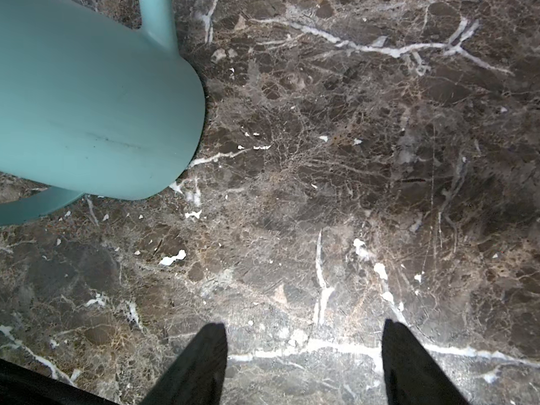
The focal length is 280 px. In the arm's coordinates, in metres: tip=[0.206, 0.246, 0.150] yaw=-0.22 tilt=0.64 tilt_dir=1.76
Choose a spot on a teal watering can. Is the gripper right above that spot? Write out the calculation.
Teal watering can: pixel (63, 99)
Where the gripper would land: (351, 260)
Offset right in the picture ≈ -0.163 m
Offset up in the picture ≈ 0.101 m
Picture right, in the arm's axes = (cos(yaw), sin(yaw)) = (cos(-0.22), sin(-0.22)) = (0.976, -0.218)
Picture up, in the arm's axes = (-sin(yaw), cos(yaw)) = (0.218, 0.976)
Move = offset right × picture right + offset up × picture up = -0.163 × (0.976, -0.218) + 0.101 × (0.218, 0.976) = (-0.137, 0.134) m
Goal = tip + move = (0.206, 0.246) + (-0.137, 0.134) = (0.069, 0.380) m
Length of the move = √((-0.137)² + 0.134²) = 0.192 m
Lined up (within 0.02 m)? 0.192 ≥ 0.02, so no
